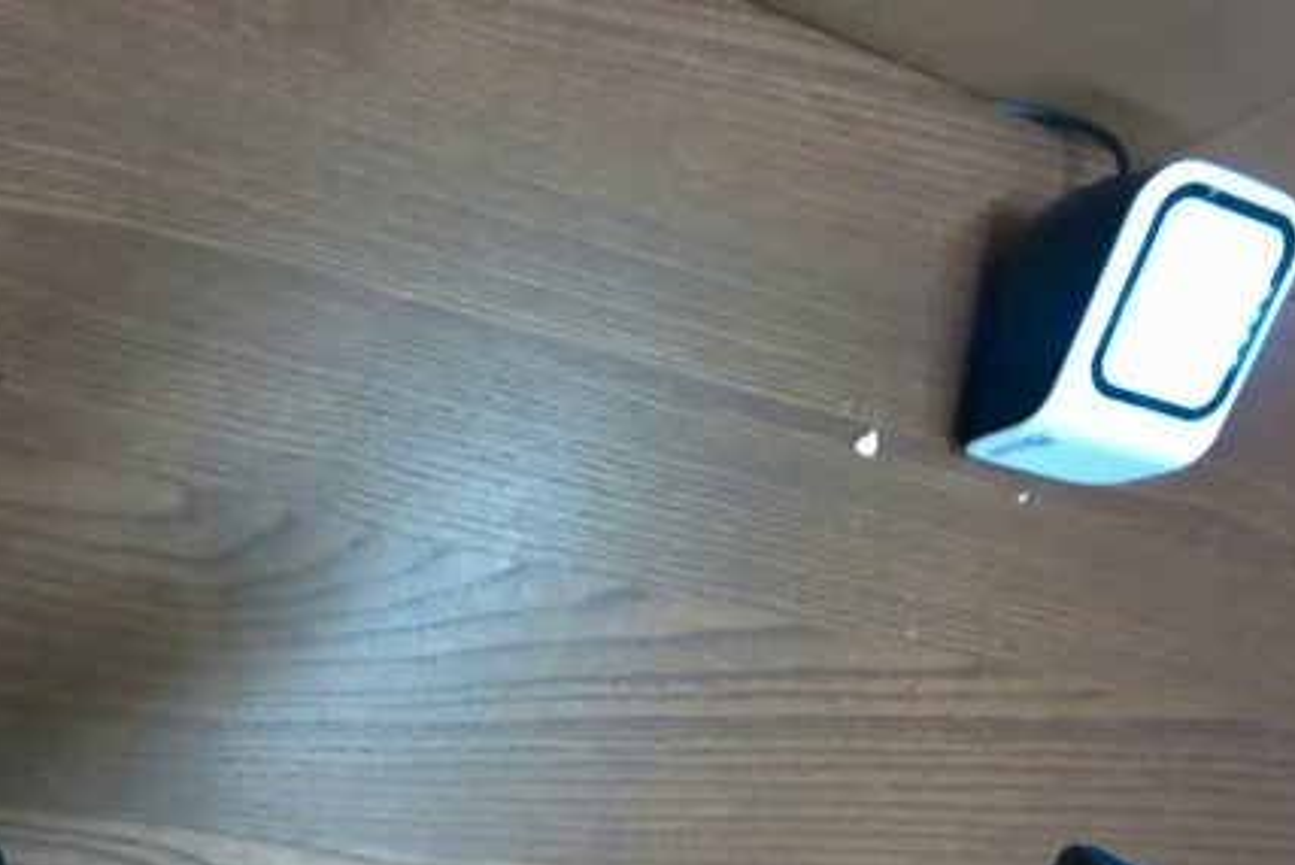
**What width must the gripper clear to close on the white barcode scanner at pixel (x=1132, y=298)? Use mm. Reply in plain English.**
Roughly 111mm.

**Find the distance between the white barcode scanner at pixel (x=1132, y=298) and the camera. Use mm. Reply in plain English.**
I'd say 383mm.

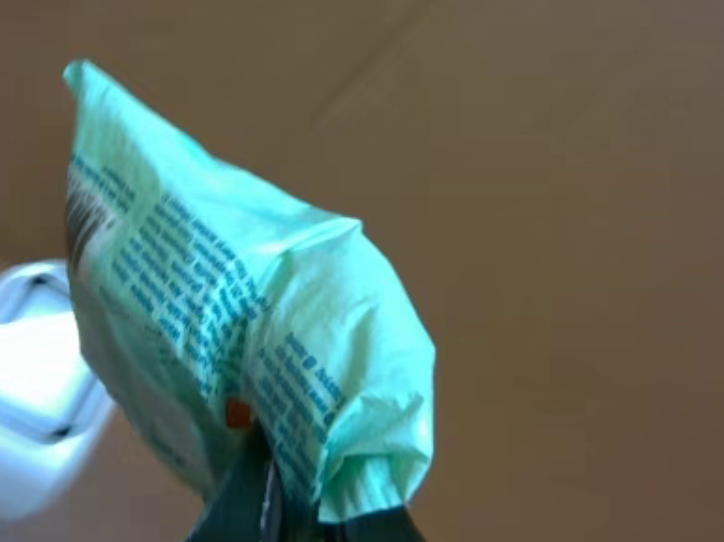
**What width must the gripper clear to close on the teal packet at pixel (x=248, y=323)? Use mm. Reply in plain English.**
Roughly 49mm.

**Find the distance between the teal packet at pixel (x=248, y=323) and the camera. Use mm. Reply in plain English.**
I'd say 91mm.

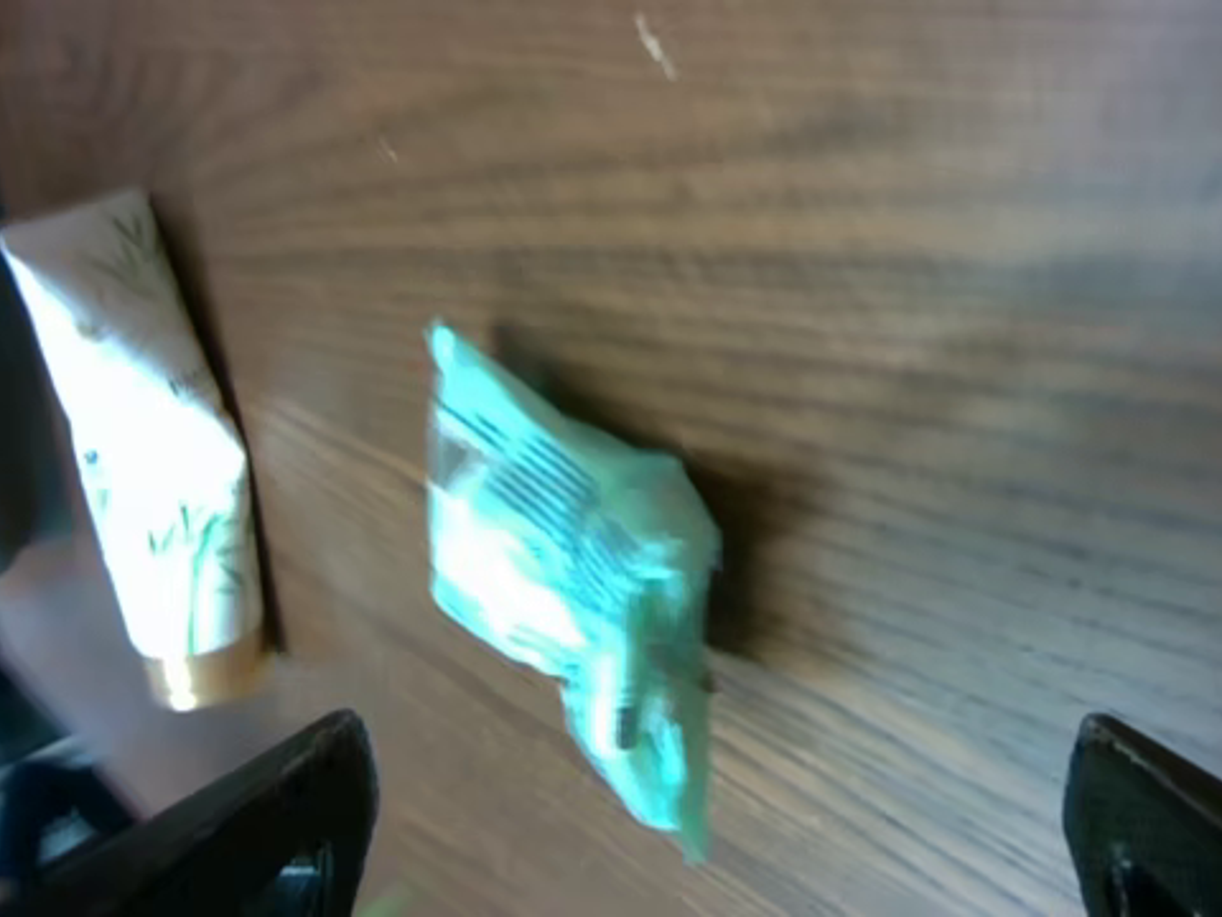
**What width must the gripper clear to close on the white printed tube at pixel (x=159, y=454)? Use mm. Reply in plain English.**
Roughly 61mm.

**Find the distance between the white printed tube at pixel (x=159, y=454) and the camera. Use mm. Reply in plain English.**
I'd say 320mm.

